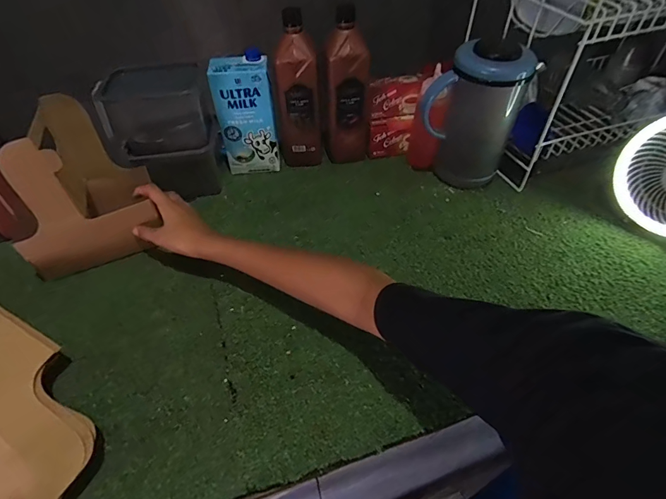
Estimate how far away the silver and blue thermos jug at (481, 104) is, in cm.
67.1
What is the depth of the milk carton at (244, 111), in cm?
70.6
